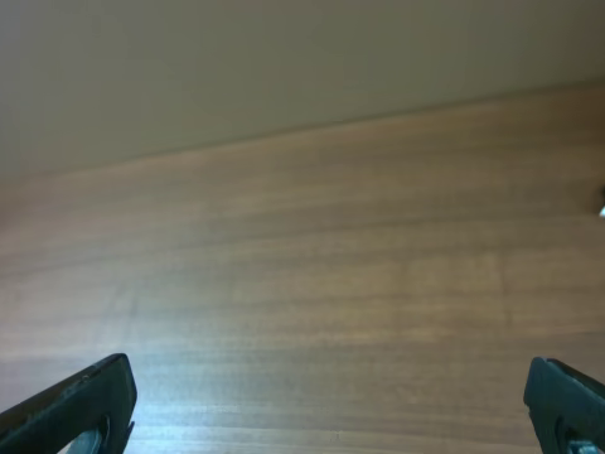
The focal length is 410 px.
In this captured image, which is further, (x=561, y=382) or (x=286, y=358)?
(x=286, y=358)

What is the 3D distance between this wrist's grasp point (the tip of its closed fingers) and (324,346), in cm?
33.8

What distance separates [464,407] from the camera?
0.342 m

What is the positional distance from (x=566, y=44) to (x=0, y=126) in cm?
91.4

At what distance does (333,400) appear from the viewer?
0.382 metres

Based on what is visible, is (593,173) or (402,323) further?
(593,173)

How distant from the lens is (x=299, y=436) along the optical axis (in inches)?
14.58

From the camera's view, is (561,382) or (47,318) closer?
(561,382)

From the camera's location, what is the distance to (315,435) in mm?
367

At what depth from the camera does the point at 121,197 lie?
709 mm

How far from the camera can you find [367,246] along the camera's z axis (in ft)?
1.607

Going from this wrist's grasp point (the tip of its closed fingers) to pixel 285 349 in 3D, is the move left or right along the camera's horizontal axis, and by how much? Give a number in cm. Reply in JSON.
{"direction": "left", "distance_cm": 2.5}

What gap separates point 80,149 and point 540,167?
75.9cm

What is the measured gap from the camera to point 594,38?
0.515 metres

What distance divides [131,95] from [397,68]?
417 mm

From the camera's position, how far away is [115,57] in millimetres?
620

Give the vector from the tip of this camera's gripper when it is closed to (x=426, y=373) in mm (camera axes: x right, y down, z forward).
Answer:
(107, 102, 276)

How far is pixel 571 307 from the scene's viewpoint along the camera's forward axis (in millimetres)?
368

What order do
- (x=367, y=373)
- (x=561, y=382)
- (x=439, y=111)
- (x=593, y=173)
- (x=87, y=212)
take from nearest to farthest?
1. (x=561, y=382)
2. (x=367, y=373)
3. (x=593, y=173)
4. (x=439, y=111)
5. (x=87, y=212)

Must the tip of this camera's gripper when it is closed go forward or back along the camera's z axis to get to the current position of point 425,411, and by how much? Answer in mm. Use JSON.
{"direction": "forward", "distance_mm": 256}

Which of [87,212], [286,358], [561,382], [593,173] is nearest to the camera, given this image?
[561,382]

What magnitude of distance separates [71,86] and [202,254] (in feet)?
1.176

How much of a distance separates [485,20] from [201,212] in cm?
47.6

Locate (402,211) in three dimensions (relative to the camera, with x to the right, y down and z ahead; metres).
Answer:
(0.128, -0.020, 0.510)

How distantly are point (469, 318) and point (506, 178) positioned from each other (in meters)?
0.205

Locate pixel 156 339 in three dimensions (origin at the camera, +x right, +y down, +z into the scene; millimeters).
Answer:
(-167, 131, 490)

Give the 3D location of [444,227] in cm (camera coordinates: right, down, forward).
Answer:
(16.9, 0.1, 47.3)
